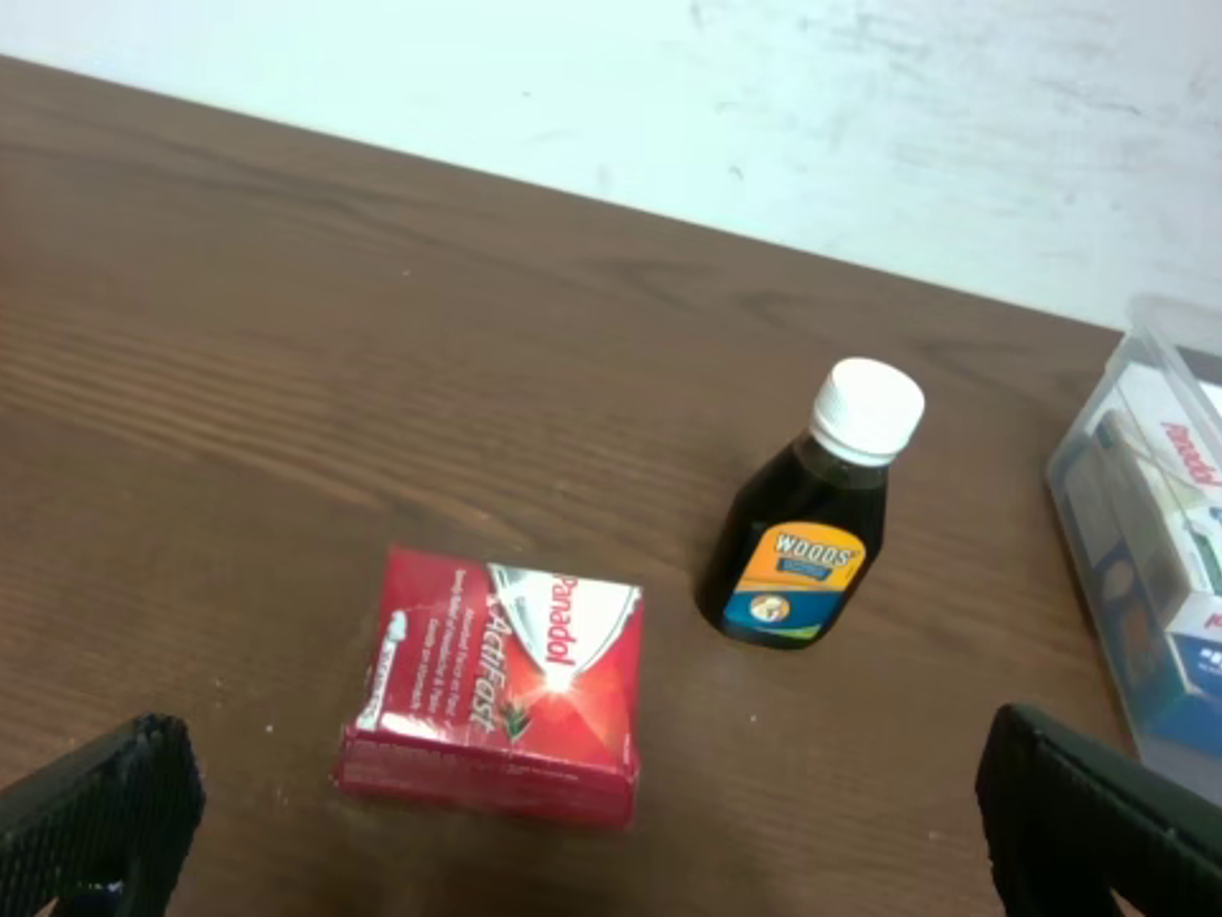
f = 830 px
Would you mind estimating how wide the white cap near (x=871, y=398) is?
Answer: 2.9 cm.
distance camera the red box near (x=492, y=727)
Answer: 23.1 cm.
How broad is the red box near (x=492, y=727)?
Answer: 7.6 cm.
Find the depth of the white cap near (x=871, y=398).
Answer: 25.1 cm.
